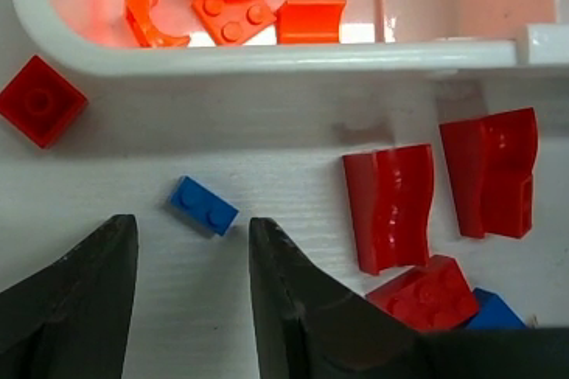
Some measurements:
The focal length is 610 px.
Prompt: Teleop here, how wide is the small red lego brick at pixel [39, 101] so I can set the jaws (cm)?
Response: 1.7 cm

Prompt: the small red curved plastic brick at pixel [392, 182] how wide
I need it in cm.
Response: 2.0 cm

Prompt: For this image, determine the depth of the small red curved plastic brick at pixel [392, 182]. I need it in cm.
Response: 15.2 cm

